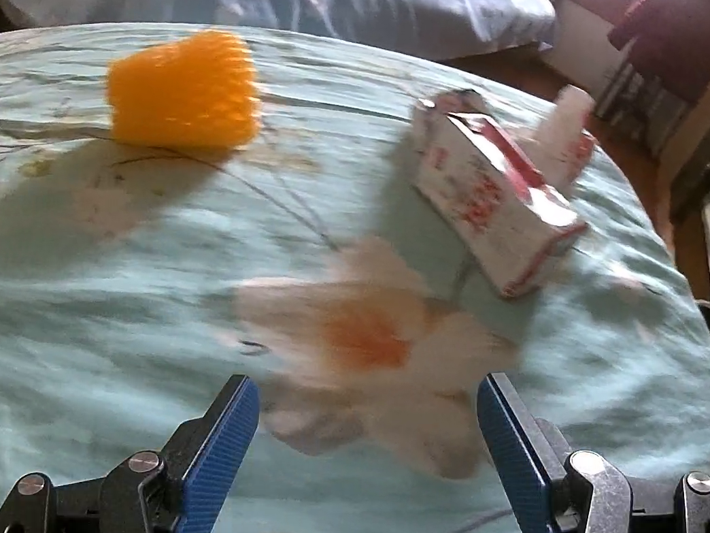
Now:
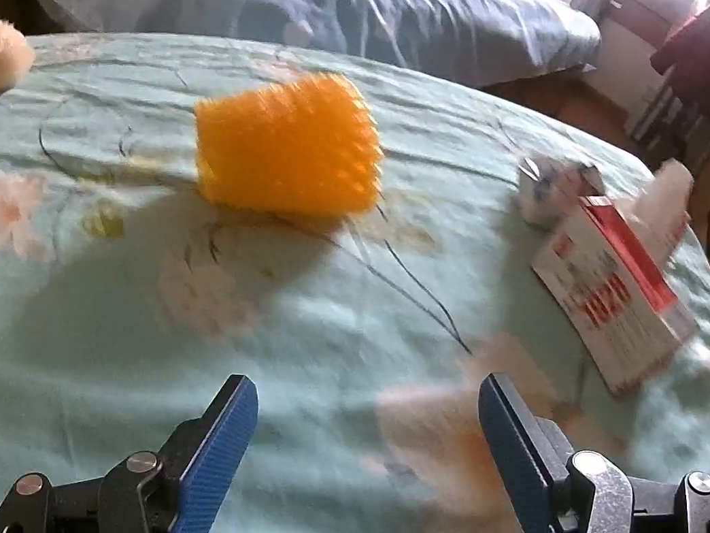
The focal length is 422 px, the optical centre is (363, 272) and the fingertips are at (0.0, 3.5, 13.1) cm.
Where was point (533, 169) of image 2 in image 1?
[426, 104]
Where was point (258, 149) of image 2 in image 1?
[151, 92]
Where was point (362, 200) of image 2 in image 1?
[242, 128]
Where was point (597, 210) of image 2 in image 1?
[470, 122]
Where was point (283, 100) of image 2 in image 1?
[174, 52]
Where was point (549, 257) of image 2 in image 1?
[430, 173]
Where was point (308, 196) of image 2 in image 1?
[194, 128]
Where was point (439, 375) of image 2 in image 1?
[303, 267]
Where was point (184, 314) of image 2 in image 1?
[86, 225]
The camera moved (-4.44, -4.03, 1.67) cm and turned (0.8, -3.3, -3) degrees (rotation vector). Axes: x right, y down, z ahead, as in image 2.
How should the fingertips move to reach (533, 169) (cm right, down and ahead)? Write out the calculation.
Match in image 1: (426, 104)
Lens distortion: too large to triangulate
Estimated depth ≈ 24.0 cm
Right of the camera ≈ 10.5 cm
Down from the camera ≈ -6.4 cm
Offset = (right, down, depth) − fingertips = (10.5, -6.4, 24.0) − (0.0, 3.5, 13.1) = (10.5, -9.9, 10.9) cm
Would the fingertips close on that exact spot? no
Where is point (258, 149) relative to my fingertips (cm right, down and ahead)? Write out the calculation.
Match in image 1: (151, 92)
Lens distortion: too large to triangulate
Estimated depth ≈ 15.6 cm
Right of the camera ≈ -4.1 cm
Down from the camera ≈ -4.8 cm
Offset = (right, down, depth) − fingertips = (-4.1, -4.8, 15.6) − (0.0, 3.5, 13.1) = (-4.1, -8.3, 2.5) cm
Would the fingertips close on that exact spot? no
